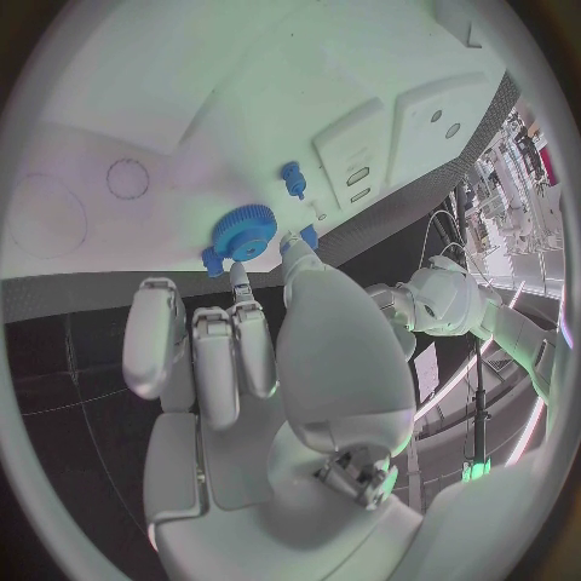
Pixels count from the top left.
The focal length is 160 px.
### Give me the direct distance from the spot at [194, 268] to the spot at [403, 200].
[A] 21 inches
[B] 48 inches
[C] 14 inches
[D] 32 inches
[C] 14 inches

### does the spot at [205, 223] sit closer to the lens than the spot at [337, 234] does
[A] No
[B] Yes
[B] Yes

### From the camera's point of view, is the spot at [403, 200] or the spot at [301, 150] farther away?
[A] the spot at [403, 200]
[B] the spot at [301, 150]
[A] the spot at [403, 200]

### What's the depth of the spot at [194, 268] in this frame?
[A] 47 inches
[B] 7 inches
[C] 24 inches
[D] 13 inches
[B] 7 inches

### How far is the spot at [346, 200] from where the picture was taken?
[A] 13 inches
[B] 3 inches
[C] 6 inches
[C] 6 inches

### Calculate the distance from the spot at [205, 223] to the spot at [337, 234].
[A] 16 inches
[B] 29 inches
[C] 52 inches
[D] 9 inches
[D] 9 inches

